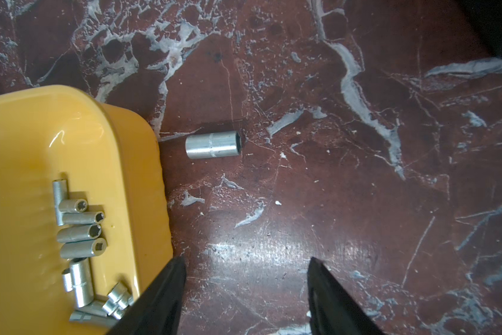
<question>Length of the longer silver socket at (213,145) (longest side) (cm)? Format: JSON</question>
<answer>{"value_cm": 4.8}</answer>
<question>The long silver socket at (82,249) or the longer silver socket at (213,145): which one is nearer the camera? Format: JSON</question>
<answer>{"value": "longer silver socket"}</answer>
